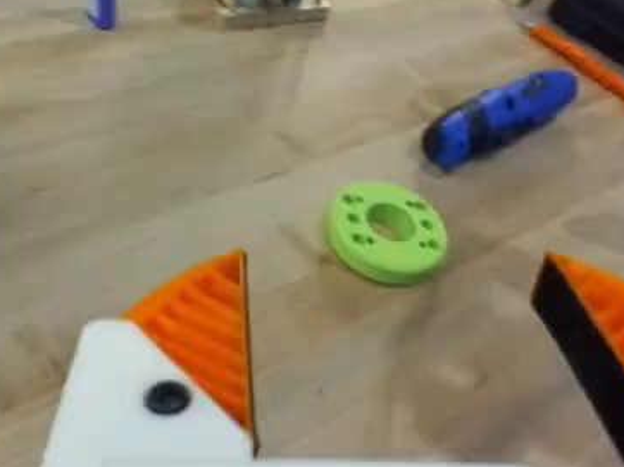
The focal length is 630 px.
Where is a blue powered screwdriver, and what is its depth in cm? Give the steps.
Pixel: (512, 107)
Opposite edges: (487, 90), (513, 140)
Size in pixels = sqrt((513 - 487)**2 + (140 - 90)**2) = 56 px
Actual size ~ 5.1 cm
Depth = focal length * actual size / size in pixels = 630 * 5.1 / 56 = 57.4 cm
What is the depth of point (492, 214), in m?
0.519
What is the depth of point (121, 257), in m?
0.418
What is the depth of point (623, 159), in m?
0.611
